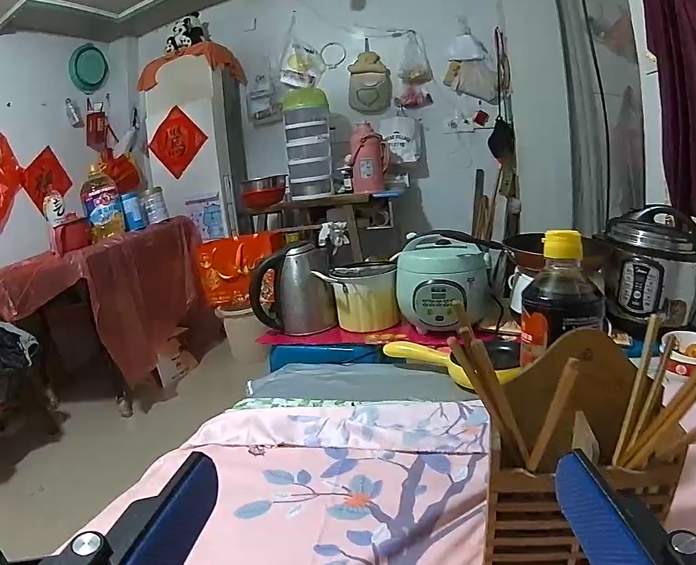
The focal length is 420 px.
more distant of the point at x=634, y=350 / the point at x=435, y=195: the point at x=435, y=195
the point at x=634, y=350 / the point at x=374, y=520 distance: 0.7 m
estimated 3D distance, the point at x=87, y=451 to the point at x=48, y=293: 0.7 m
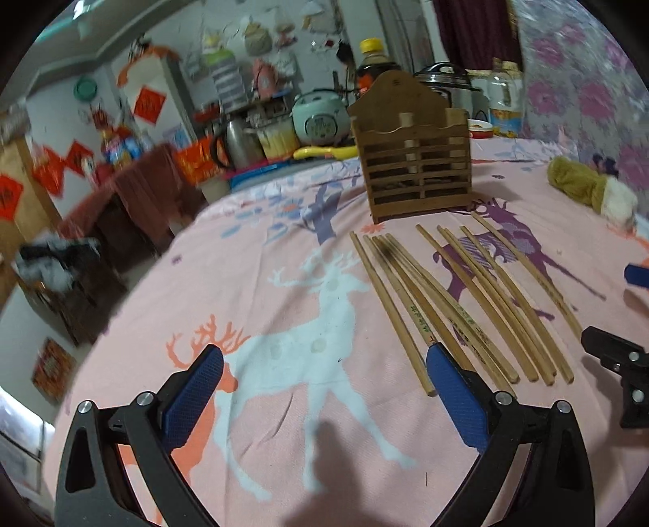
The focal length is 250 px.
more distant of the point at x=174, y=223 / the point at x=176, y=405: the point at x=174, y=223
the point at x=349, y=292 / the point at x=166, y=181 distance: 2.0 m
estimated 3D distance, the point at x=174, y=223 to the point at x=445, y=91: 2.0 m
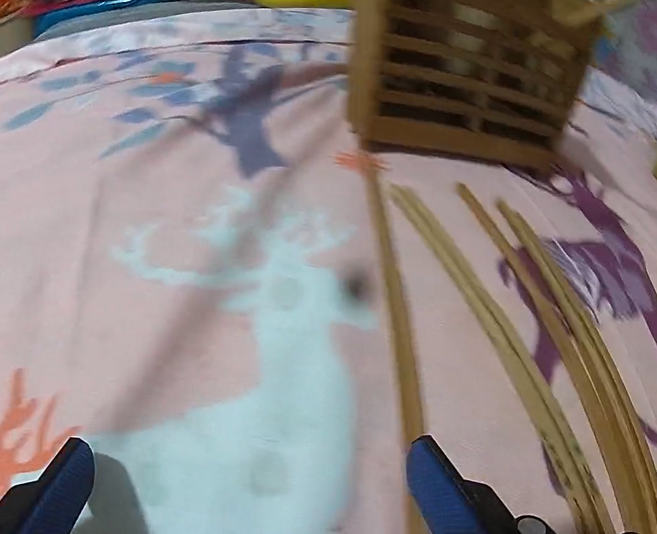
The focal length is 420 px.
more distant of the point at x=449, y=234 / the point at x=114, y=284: the point at x=449, y=234
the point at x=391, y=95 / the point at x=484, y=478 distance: 0.2 m
